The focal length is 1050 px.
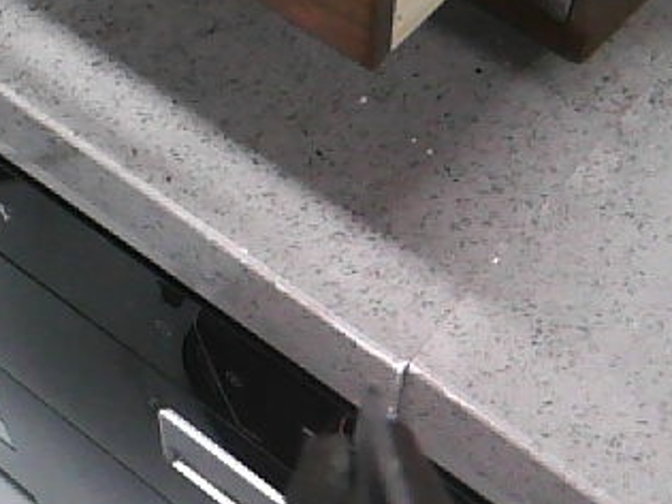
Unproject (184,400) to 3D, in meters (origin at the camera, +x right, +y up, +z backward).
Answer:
(-0.086, -0.084, -0.600)

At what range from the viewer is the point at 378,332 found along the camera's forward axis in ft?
1.23

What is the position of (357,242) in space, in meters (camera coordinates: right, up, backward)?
(0.008, 0.004, -0.396)

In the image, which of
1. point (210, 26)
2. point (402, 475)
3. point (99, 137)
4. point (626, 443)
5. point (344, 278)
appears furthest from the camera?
point (210, 26)

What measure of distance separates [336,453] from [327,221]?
297 millimetres

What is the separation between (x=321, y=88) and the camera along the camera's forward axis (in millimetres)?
441

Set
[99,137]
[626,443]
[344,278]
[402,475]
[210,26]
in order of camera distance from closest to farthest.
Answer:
[402,475] < [626,443] < [344,278] < [99,137] < [210,26]

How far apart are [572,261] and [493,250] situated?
0.03 metres

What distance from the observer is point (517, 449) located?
0.35m

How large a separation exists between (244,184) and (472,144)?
9.5cm

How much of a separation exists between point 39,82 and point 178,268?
9.6 centimetres

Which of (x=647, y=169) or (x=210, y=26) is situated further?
(x=210, y=26)

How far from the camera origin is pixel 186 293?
48.1 centimetres

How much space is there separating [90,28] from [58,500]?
2.601 ft

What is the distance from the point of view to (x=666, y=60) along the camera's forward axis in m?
0.46

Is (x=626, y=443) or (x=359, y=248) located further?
(x=359, y=248)

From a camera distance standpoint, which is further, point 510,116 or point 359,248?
point 510,116

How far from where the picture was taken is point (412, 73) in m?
0.45

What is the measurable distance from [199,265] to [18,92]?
0.10 meters

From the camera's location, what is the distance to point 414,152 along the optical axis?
0.42 meters

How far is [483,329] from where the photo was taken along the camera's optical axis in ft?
1.24

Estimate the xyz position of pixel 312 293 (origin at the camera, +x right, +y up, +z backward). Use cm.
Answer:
(-0.9, -1.5, -38.3)

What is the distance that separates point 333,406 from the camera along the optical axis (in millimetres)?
452
